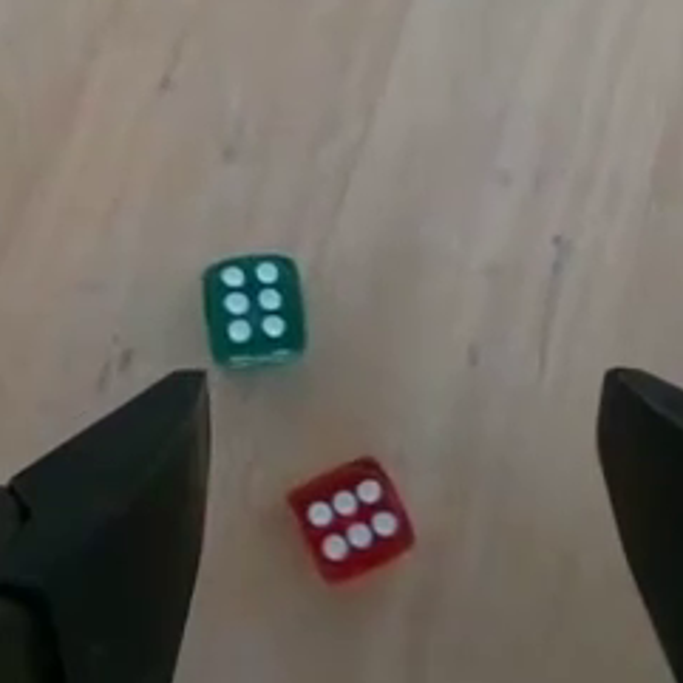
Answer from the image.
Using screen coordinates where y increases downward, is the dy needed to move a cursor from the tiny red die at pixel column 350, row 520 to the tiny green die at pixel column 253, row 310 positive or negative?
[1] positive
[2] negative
[2]
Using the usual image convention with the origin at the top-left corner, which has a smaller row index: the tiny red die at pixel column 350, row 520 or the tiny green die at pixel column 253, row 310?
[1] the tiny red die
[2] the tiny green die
[2]
